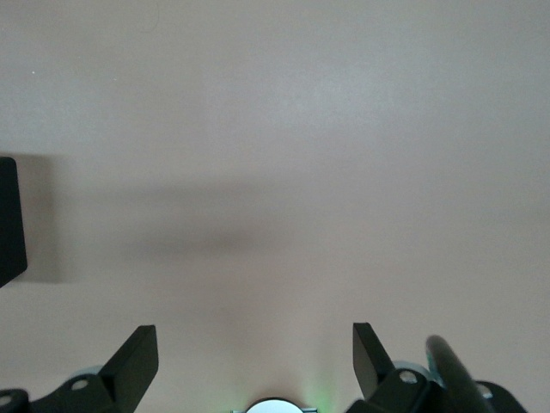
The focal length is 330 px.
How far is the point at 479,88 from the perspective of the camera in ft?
1.87

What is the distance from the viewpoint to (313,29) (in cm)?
55.2

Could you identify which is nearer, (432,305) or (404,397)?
(404,397)

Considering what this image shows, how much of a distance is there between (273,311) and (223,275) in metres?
0.13

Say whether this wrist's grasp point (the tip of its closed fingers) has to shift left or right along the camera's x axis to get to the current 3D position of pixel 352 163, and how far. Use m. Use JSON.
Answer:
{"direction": "right", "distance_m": 0.147}

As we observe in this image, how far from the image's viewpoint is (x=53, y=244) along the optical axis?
643 mm

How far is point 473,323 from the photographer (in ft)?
2.19

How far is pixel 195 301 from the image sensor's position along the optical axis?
66.5 cm

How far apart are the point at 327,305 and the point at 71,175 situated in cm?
54.7

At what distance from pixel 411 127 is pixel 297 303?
39.3cm

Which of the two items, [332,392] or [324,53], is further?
[332,392]

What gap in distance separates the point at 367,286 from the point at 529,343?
36.4 centimetres

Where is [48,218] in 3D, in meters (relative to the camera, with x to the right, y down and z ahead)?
(-0.438, 0.020, 0.631)

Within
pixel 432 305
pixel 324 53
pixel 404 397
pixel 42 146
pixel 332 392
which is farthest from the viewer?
pixel 332 392

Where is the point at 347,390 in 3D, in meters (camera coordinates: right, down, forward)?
(0.151, 0.391, 0.708)

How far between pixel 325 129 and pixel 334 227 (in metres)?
0.18

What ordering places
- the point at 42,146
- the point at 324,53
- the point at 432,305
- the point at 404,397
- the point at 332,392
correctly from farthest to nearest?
the point at 332,392 > the point at 432,305 > the point at 42,146 > the point at 324,53 > the point at 404,397

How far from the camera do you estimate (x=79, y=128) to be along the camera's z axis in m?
0.59

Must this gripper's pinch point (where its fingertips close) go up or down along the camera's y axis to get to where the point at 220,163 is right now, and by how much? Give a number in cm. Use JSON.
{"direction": "up", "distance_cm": 14.1}

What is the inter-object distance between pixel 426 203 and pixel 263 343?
1.398 ft

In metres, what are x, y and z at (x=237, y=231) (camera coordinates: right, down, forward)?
(-0.075, 0.045, 0.631)

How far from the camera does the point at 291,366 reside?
0.70m

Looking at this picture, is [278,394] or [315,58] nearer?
[315,58]

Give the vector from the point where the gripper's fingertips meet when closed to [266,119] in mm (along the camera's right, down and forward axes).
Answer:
(-7, -216, 421)

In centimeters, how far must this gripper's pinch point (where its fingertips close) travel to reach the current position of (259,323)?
53.9

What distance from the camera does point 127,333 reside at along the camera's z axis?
0.68 m

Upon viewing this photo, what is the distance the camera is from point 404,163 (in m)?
0.60
